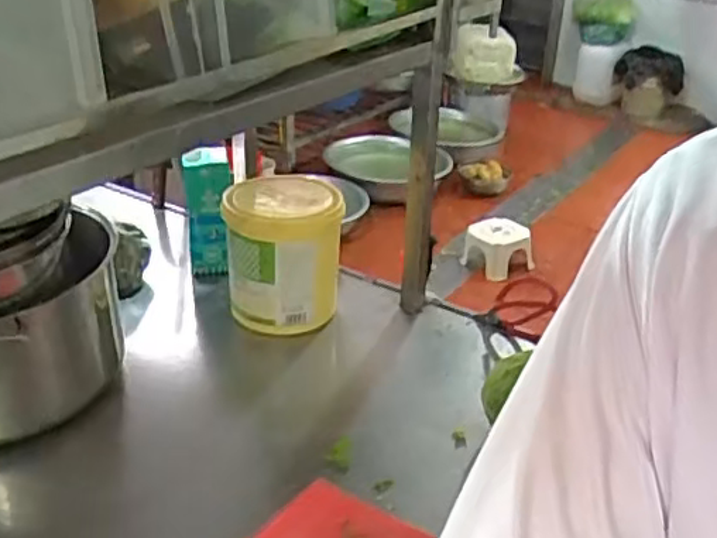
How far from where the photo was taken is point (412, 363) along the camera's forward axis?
1.260 m

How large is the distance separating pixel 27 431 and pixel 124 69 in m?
0.479

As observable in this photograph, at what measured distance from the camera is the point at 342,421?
3.677 feet

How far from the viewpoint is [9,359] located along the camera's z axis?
95.4cm

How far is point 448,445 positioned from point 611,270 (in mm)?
796

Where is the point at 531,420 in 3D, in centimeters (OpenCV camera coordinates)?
(6.8, 5.9, 30.9)

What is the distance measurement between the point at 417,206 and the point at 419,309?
19.3 centimetres

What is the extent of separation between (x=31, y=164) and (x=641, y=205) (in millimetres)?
507

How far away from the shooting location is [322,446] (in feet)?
3.460

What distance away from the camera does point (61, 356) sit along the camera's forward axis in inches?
40.77

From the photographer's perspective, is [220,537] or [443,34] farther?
[443,34]

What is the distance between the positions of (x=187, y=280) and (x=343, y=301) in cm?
30.0

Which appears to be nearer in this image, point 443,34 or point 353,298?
point 443,34

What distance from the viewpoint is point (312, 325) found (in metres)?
1.292

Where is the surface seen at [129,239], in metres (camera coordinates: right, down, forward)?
(-0.396, -0.052, 1.395)

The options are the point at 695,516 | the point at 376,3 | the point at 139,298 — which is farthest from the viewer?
the point at 139,298

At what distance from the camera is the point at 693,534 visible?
280 millimetres

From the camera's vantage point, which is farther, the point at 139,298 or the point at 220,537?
the point at 139,298

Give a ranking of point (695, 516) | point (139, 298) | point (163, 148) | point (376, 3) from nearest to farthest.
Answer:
point (695, 516)
point (163, 148)
point (376, 3)
point (139, 298)

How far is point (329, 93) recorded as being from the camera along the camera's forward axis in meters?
0.989

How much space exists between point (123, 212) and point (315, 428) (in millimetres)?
619

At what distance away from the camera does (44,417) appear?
41.37 inches

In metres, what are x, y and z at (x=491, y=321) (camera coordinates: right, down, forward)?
(0.225, 0.088, 1.332)
